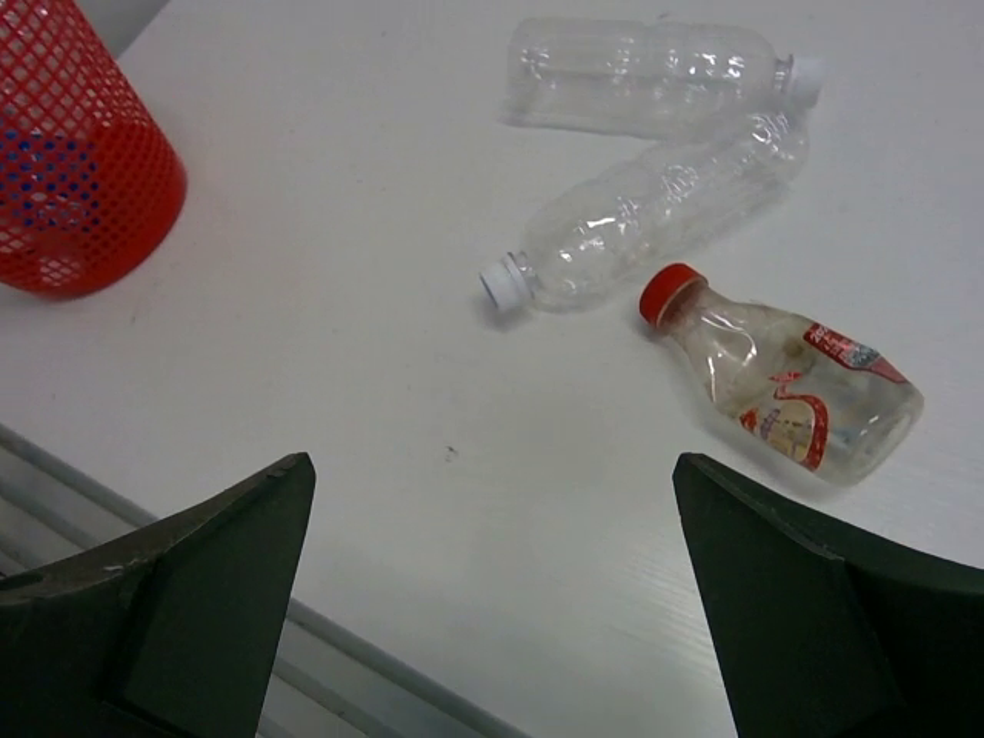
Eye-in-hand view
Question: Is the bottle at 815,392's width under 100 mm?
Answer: yes

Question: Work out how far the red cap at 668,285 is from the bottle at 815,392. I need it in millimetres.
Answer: It's about 98 mm.

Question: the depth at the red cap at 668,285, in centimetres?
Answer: It's roughly 34.4 cm from the lens.

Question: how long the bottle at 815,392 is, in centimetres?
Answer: I'd say 14.9 cm.

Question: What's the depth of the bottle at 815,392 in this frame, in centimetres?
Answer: That's 29.2 cm.

